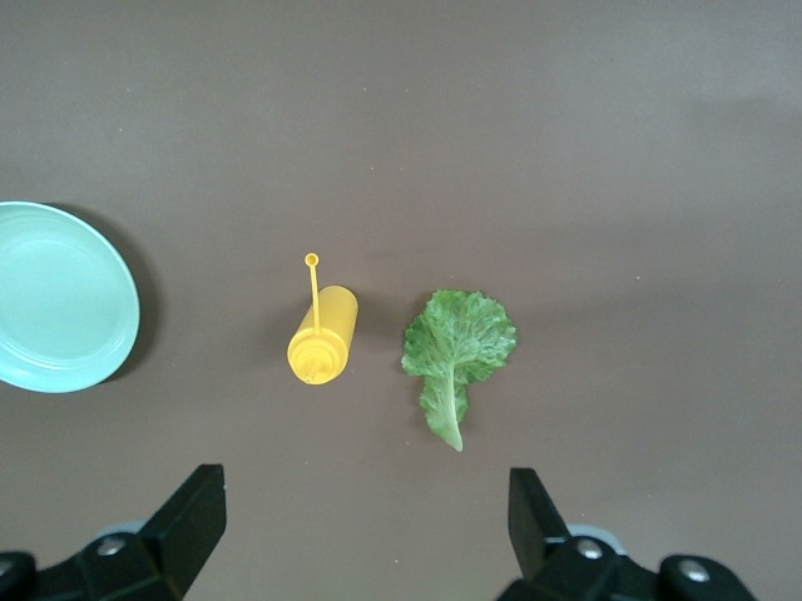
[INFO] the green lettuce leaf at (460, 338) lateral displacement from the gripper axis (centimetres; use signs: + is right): 7.3
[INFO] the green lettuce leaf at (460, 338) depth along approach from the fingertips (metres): 0.348
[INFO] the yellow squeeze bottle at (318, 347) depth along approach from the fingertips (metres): 0.207
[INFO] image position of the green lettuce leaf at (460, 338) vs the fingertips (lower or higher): higher
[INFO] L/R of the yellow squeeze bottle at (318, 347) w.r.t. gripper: left
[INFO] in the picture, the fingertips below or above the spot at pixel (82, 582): above
